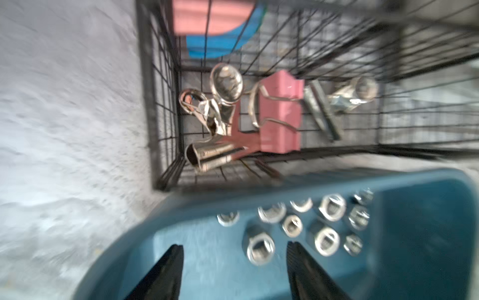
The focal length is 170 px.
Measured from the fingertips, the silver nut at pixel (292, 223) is 75mm away.
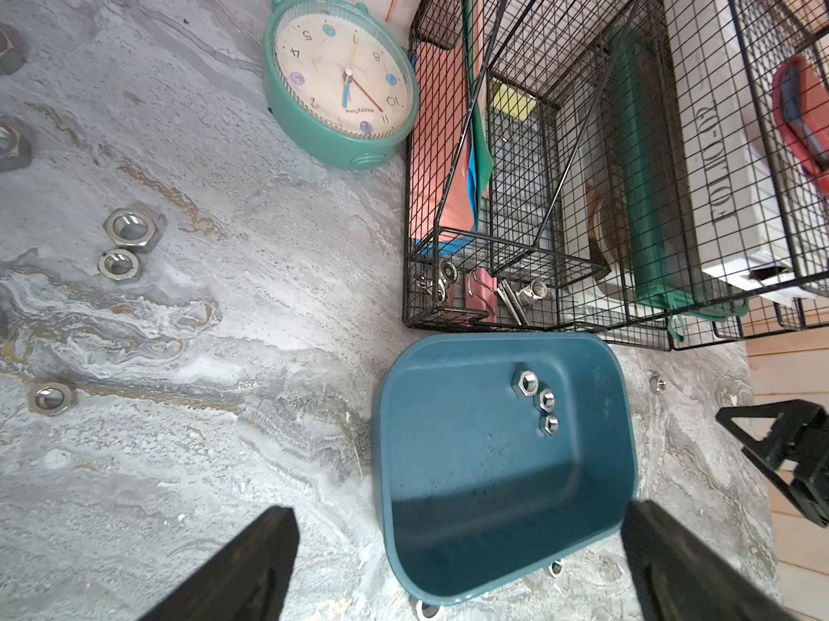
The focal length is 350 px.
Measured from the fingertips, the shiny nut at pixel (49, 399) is 251mm away.
